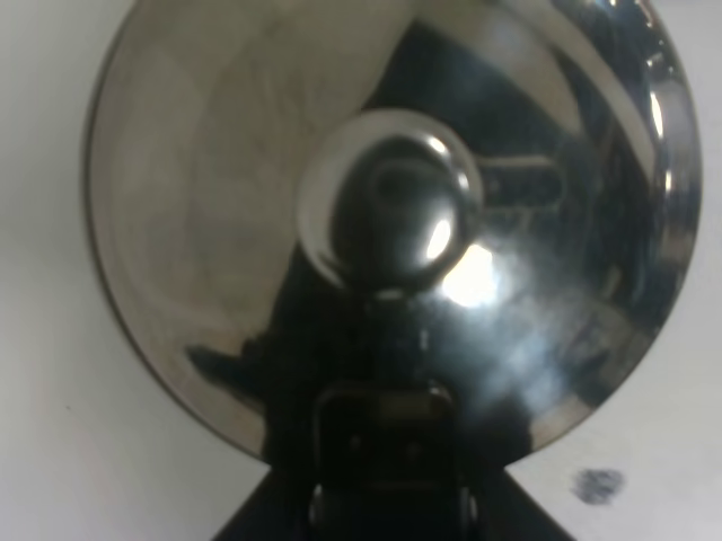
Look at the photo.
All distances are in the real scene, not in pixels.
Kindly provide the distance between point column 41, row 513 and point column 56, row 507. Tell me briefly.
~0.6 cm
Does the camera see point column 7, row 278 from a shorter distance than point column 703, row 283?
No.
What depth would a depth sensor at the camera report for point column 56, row 507? Tell me briefly.
20.8 cm from the camera.
